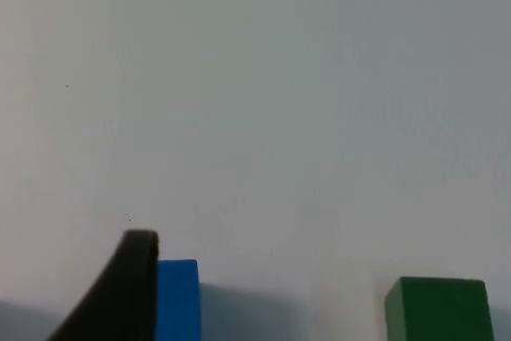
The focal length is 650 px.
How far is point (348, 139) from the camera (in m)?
0.493
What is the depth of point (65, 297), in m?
0.443
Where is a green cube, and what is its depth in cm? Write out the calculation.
Position in the image: (426, 309)
Endpoints: (385, 309), (489, 309)
Span in pixels = 489 − 385 = 104 px
Actual span ≈ 6.1 cm
Distance = focal length × actual span / span in pixels = 650 × 6.1 / 104 = 38.1 cm
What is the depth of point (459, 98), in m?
0.506
